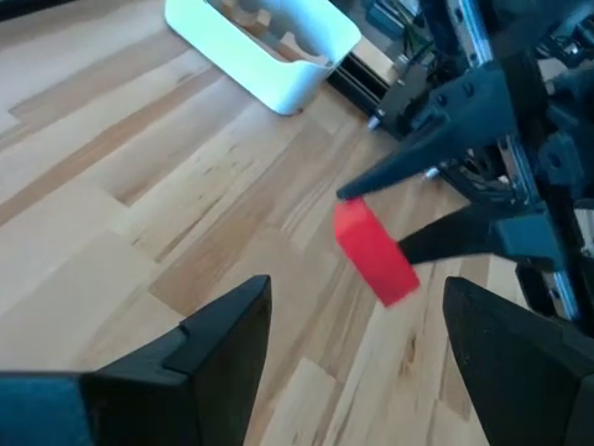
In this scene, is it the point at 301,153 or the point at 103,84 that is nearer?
the point at 103,84

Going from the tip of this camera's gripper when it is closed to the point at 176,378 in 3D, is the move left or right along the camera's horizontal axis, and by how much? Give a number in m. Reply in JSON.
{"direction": "left", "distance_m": 0.036}

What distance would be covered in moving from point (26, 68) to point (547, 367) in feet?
1.361

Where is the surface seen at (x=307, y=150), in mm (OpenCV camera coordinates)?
(13, -83, 460)

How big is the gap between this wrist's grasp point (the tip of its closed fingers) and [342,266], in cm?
28.8

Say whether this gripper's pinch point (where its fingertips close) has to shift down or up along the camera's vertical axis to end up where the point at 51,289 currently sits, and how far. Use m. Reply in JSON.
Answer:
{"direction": "down", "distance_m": 0.023}

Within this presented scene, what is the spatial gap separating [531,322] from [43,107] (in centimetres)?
37.7

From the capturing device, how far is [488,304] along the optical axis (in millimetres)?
84

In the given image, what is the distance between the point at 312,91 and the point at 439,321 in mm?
289

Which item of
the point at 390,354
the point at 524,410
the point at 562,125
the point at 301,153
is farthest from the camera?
the point at 301,153

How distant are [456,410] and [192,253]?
0.928 ft

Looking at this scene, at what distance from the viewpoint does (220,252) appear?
0.342 m

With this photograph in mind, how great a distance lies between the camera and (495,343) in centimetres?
7.8

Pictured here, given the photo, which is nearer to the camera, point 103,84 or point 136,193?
point 136,193

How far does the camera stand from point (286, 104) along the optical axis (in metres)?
0.455

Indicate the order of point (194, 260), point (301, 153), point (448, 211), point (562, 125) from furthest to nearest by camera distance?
point (448, 211) → point (301, 153) → point (194, 260) → point (562, 125)

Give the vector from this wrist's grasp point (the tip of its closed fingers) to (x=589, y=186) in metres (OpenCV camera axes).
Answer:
(0.107, -0.036, 0.054)

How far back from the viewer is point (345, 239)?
145 millimetres

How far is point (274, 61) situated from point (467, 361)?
386mm

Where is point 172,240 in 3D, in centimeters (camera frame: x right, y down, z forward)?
(-9.8, 1.4, 32.7)

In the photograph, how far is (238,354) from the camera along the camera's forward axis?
0.252 ft

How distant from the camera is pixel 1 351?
24.3 centimetres

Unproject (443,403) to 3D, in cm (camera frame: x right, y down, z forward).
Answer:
(13.8, 16.9, 36.4)

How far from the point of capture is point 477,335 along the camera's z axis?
86mm

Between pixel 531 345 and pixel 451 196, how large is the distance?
1.705 ft

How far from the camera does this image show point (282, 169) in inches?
16.76

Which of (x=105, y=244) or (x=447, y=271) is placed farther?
(x=447, y=271)
